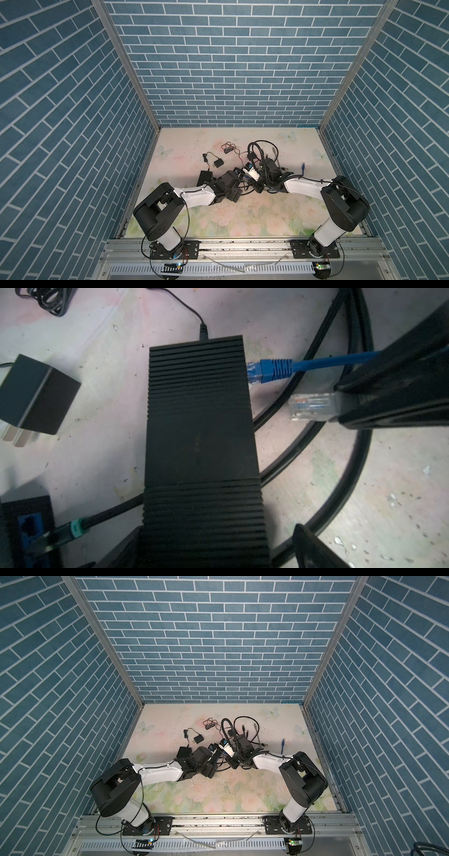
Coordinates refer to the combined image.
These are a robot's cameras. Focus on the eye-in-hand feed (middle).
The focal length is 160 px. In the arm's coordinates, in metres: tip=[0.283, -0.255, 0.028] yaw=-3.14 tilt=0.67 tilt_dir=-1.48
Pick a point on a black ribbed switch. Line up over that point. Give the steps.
Black ribbed switch: pixel (201, 433)
Going straight down, the gripper lands at: (217, 532)
Error right in the image ≈ -0.008 m
Error up in the image ≈ 0.053 m
Image right, in the arm's axes = (cos(yaw), sin(yaw)) = (cos(-3.14), sin(-3.14)) = (-1.000, -0.002)
Image up, in the arm's axes = (-sin(yaw), cos(yaw)) = (0.002, -1.000)
Move = error right × image right + error up × image up = -0.008 × (-1.000, -0.002) + 0.053 × (0.002, -1.000) = (0.008, -0.053) m
Target = tip + move = (0.283, -0.255) + (0.008, -0.053) = (0.291, -0.308) m
Distance to move = √(0.008² + (-0.053)²) = 0.054 m
Already lined up (within 0.02 m)? 0.054 ≥ 0.02, so no
